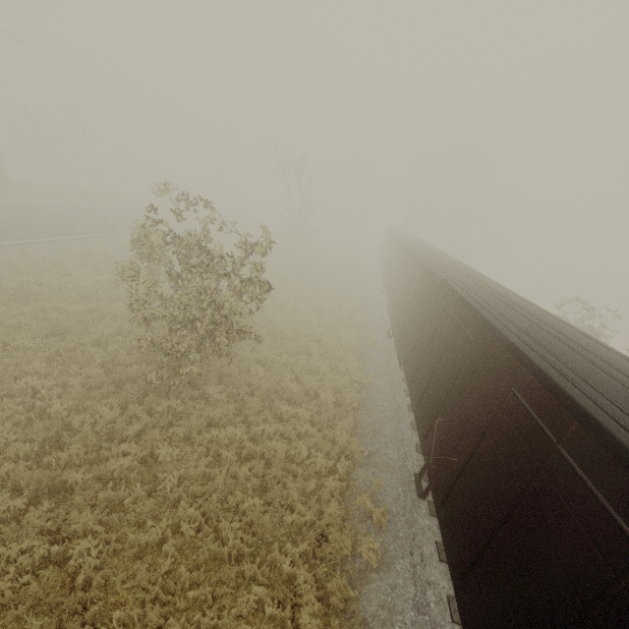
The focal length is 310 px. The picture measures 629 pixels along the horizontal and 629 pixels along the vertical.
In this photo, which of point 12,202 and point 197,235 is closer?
point 197,235

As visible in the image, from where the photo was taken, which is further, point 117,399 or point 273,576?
point 117,399

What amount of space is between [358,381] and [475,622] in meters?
8.98

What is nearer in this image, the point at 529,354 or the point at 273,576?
the point at 529,354

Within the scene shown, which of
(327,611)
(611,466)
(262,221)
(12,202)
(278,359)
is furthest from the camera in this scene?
(262,221)

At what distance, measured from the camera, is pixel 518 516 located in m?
4.21

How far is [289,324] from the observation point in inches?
630

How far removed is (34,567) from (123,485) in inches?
73.3

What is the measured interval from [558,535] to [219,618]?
213 inches

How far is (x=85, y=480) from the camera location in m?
6.45

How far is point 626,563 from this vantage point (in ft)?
9.28

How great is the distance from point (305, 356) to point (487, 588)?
10.4m

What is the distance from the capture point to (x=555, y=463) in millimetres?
3900

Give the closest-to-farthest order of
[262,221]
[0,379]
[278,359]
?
1. [0,379]
2. [278,359]
3. [262,221]

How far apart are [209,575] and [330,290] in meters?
20.1

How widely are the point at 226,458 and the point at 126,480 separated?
89.3 inches

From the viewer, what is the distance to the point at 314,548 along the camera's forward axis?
6562 mm

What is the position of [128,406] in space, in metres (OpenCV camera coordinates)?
(-5.20, 2.57, 8.79)

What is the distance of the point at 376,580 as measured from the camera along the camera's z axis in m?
6.06

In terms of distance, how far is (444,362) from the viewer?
27.1 ft

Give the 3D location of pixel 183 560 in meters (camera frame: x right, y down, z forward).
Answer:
(-2.48, 4.65, 5.94)

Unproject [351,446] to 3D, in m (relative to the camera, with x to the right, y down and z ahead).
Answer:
(1.05, 3.77, 8.97)
